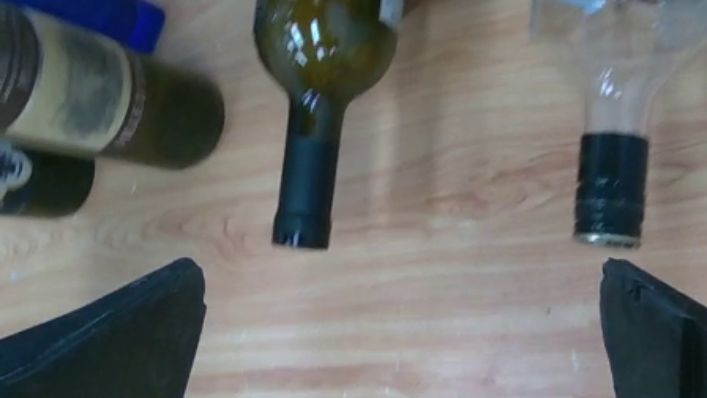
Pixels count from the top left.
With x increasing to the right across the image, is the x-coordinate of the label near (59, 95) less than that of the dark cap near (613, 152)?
Yes.
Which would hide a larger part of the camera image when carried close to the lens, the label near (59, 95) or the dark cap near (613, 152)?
The label.
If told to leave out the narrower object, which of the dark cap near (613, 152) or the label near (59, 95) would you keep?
The label.
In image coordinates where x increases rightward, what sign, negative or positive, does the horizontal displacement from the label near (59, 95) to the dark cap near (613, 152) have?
Positive.
